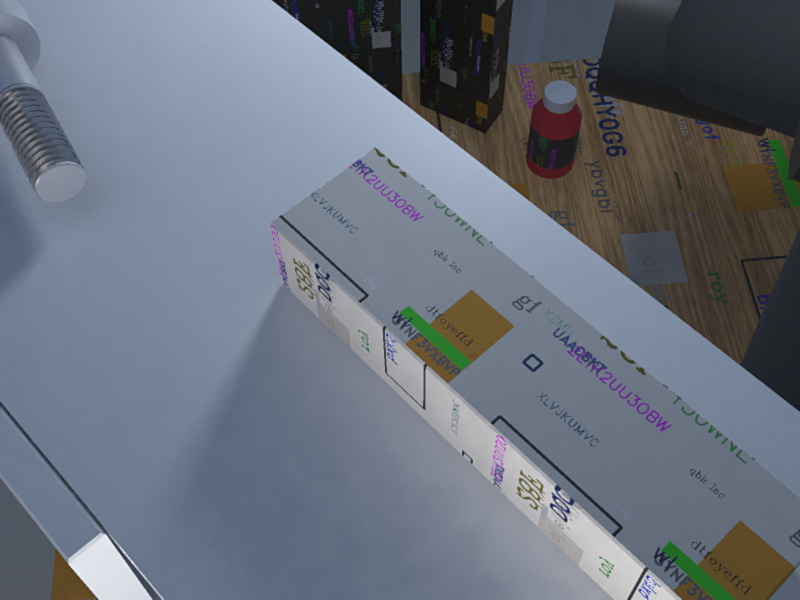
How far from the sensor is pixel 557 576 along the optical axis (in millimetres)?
325

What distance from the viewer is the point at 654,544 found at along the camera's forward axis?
0.292 metres

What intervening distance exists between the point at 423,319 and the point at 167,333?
99mm

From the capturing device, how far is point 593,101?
1124 mm

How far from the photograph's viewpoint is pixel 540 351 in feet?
1.066

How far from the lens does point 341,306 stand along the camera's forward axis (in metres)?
0.349

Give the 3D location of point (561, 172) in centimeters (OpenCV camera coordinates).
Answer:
(16.2, -12.8, 106.3)

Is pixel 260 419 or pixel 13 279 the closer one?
pixel 260 419

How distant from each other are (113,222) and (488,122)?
2.416ft

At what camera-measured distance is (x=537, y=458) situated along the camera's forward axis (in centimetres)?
30.6

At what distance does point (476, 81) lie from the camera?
104.7cm

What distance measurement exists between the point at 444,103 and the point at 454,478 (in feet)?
2.629

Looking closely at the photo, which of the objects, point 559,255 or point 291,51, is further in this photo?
point 291,51

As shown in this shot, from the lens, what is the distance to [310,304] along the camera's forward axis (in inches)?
14.68

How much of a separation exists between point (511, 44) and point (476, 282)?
6.596 feet

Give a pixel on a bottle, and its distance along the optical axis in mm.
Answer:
[554, 131], 1010 mm

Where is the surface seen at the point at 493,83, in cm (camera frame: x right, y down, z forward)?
(9.3, -21.4, 105.0)

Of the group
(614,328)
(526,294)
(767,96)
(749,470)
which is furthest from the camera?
(767,96)
